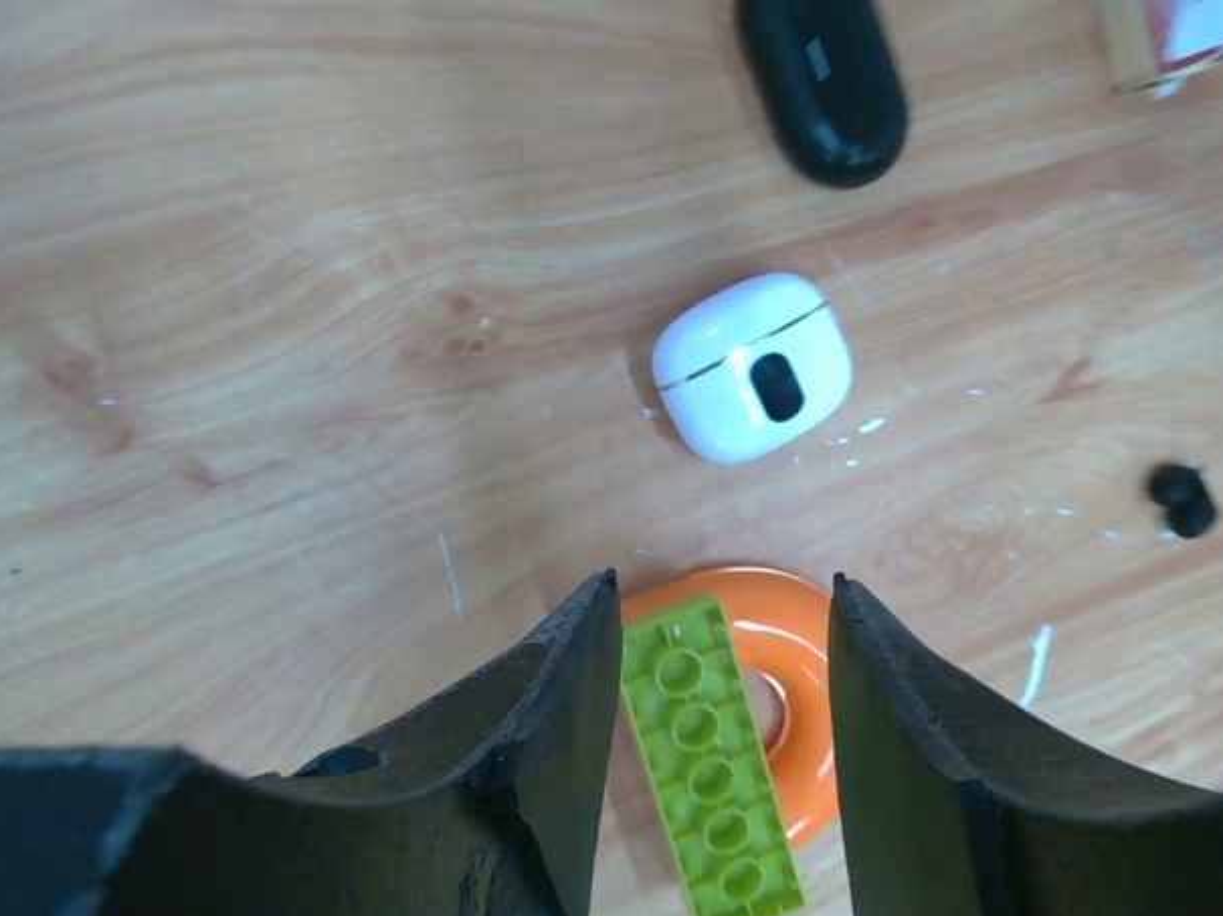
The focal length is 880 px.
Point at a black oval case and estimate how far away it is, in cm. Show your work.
Position in the image: (815, 41)
Opposite edges: (766, 104), (893, 62)
Size in pixels = √((893 − 766)² + (104 − 62)²) = 134 px
True size ≈ 3.7 cm
Distance from the camera = focal length × true size ÷ size in pixels = 880 × 3.7 ÷ 134 = 24.3 cm
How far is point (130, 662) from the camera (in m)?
0.219
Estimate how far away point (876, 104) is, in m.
0.237
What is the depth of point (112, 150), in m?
0.206
